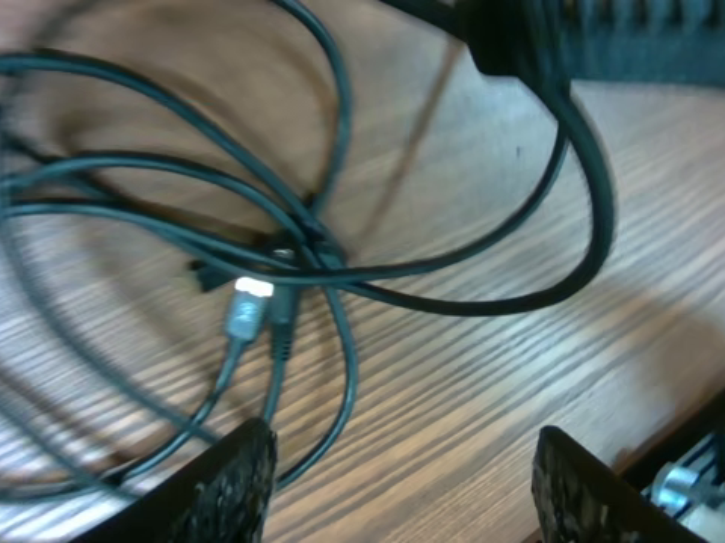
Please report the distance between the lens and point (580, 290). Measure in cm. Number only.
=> 28.1
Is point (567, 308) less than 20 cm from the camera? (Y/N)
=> N
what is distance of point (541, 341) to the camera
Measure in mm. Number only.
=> 279
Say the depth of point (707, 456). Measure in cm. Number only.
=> 32.9
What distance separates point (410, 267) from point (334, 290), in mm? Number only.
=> 39
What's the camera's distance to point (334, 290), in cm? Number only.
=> 22.3
